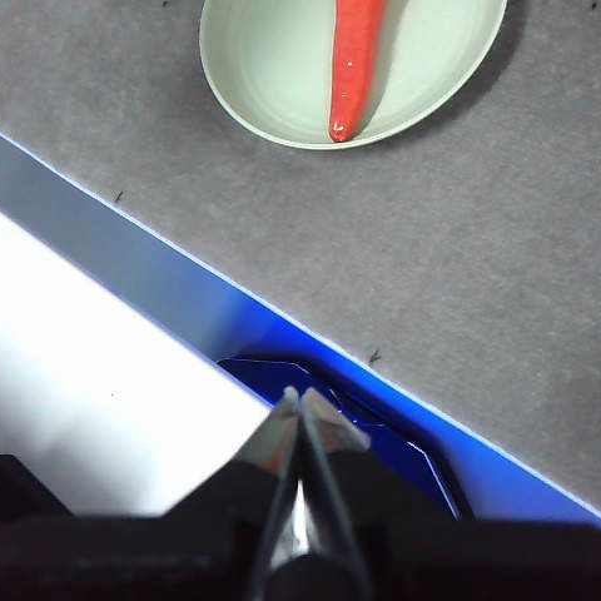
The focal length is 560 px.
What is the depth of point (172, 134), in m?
0.41
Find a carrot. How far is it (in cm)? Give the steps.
Position in the image: (351, 75)
Edges: (332, 68), (372, 72)
Size in pixels = sqrt((372 - 332)^2 + (72 - 68)^2) = 40 px
Actual size: about 2.5 cm
Distance from the camera = focal length * actual size / size in pixels = 560 * 2.5 / 40 = 35.0 cm
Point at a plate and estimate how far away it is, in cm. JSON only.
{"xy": [264, 49], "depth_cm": 39.8}
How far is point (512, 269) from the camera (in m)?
0.32
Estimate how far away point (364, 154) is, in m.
0.36
